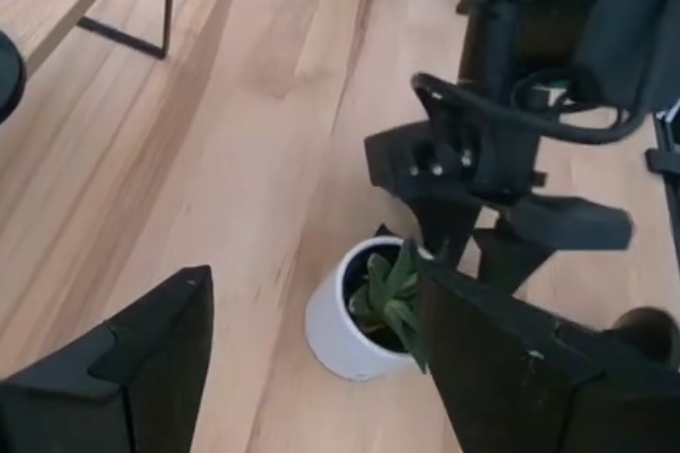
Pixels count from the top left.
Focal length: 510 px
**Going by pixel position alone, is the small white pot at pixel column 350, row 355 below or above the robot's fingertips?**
below

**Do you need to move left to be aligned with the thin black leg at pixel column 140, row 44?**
yes

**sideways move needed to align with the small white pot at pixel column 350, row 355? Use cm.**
right: 3.6 cm

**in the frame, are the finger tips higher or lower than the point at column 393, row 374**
higher

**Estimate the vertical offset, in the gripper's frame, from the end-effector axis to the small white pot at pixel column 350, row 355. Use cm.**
down: 13.7 cm

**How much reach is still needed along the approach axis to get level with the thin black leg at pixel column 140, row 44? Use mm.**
~355 mm

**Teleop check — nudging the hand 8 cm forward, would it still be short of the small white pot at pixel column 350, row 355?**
yes

